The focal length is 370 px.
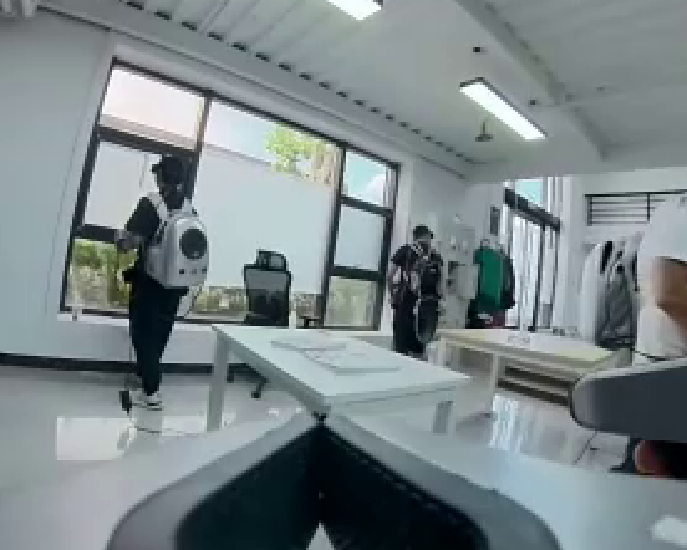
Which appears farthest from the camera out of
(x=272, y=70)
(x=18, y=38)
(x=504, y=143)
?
(x=504, y=143)

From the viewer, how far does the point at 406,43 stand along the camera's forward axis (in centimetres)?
257.5

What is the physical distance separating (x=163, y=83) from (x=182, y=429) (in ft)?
9.238

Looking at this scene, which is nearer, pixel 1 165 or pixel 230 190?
pixel 1 165

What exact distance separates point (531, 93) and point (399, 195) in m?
2.047

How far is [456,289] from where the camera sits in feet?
14.744

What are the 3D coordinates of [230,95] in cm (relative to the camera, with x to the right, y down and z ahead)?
(-106.3, -169.4, 318.9)

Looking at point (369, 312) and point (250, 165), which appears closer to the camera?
point (250, 165)

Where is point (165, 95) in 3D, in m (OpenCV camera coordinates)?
(-1.573, -1.579, 2.865)

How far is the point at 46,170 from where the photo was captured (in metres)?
2.170

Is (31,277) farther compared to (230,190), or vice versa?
(230,190)

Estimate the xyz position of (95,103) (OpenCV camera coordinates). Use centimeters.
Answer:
(-188.3, -128.5, 231.2)

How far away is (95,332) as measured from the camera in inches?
100.11

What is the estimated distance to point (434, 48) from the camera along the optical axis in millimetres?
2584

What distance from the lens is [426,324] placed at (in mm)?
3556

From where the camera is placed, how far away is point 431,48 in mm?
2585

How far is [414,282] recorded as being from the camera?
3528 millimetres

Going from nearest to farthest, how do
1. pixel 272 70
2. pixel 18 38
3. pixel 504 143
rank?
pixel 18 38 < pixel 272 70 < pixel 504 143

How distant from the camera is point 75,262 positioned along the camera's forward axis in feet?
8.466

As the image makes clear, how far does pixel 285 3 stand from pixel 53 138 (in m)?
1.972

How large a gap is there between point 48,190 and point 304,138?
2.561 m

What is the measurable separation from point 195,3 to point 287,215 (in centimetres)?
216.9

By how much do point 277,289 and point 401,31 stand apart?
2.366 metres
